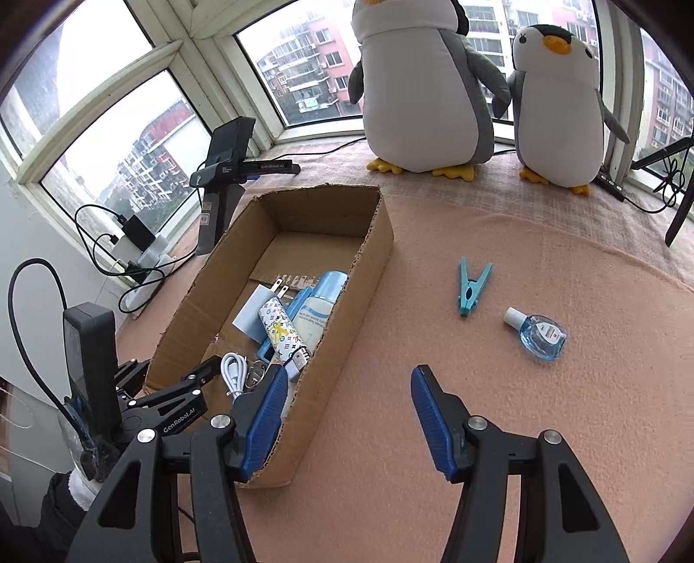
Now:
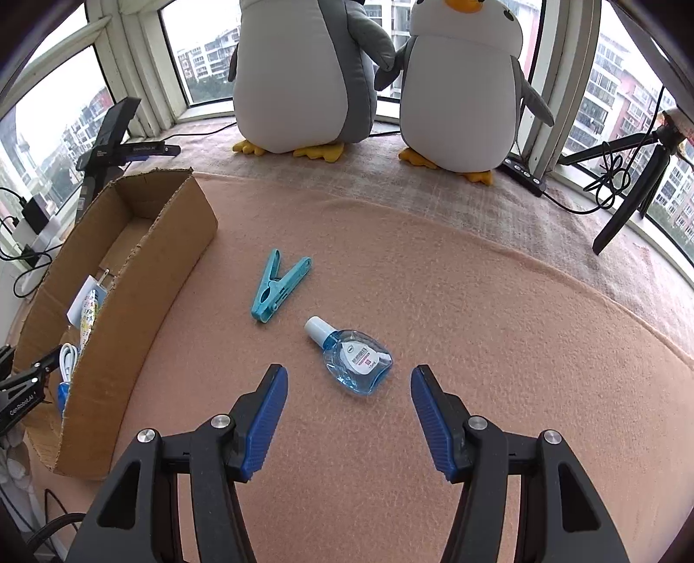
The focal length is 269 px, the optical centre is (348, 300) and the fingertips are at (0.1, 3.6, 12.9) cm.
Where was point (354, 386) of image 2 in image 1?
[545, 354]
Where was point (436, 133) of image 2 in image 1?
[549, 156]
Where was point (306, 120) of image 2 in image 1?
[444, 144]
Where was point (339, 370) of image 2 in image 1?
[533, 344]
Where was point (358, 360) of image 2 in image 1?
[548, 334]
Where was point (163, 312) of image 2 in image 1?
[363, 315]
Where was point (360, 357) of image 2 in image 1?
[549, 332]
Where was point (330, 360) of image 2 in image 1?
[526, 338]
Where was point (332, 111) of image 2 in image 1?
[464, 136]
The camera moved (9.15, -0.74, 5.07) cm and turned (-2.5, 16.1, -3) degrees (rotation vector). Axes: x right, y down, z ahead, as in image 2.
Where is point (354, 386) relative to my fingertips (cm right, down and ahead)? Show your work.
In image 1: (545, 354)
Lens distortion: too large to triangulate
Estimated depth ≈ 13.9 cm
Right of the camera ≈ 0.3 cm
Down from the camera ≈ 4.6 cm
From the fingertips = (right, down, depth) - fingertips = (0.3, 4.6, 13.9) - (0.1, 3.6, 12.9) = (0.2, 1.0, 1.0) cm
If I closed now, would that point be between the fingertips? maybe
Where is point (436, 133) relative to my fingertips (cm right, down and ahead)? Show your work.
In image 1: (549, 156)
Lens distortion: too large to triangulate
Estimated depth ≈ 20.8 cm
Right of the camera ≈ 8.3 cm
Down from the camera ≈ -15.8 cm
From the fingertips = (right, down, depth) - fingertips = (8.3, -15.8, 20.8) - (0.1, 3.6, 12.9) = (8.2, -19.4, 7.9) cm
If I closed now, would that point be between the fingertips? no
